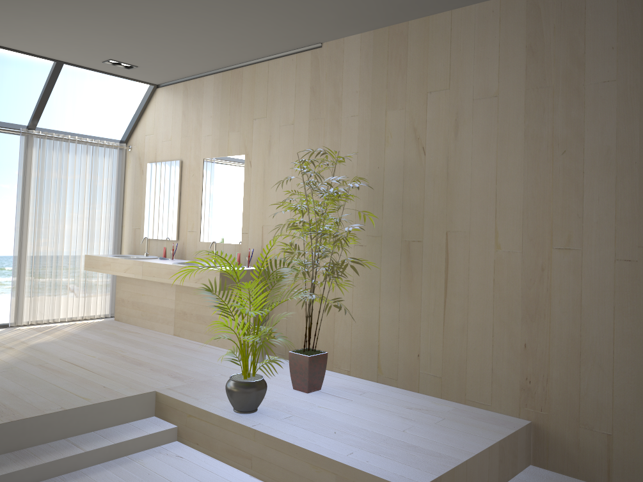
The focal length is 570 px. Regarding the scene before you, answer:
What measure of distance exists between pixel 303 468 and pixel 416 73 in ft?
9.21

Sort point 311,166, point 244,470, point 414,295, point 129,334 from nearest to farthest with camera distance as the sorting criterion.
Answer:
point 244,470 < point 414,295 < point 311,166 < point 129,334

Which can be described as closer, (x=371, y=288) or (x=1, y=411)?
(x=1, y=411)

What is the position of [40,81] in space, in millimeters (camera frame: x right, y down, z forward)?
(-7643, -4342, 15187)

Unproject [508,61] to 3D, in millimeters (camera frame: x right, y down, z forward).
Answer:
(1243, -1189, 3689)

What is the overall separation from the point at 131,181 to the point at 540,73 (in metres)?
4.92

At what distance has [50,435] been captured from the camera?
3422 millimetres

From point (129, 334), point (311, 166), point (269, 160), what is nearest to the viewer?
point (311, 166)

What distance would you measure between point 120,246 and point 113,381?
2.95 meters

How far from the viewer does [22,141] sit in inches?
233

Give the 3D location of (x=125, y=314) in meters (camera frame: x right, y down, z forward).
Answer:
(-2.25, 0.84, 6.56)

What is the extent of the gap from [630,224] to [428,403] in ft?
5.63

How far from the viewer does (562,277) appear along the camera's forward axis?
3.47 meters

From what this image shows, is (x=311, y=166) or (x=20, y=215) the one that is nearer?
(x=311, y=166)

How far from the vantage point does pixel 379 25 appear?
4.31 m

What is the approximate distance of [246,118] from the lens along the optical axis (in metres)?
5.42

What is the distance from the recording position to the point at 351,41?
180 inches

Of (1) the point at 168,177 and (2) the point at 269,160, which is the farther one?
(1) the point at 168,177

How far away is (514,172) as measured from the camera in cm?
367

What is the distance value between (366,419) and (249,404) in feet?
2.34

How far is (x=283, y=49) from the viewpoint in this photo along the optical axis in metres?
4.99

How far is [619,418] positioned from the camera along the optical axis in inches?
129

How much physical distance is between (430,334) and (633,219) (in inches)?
60.4
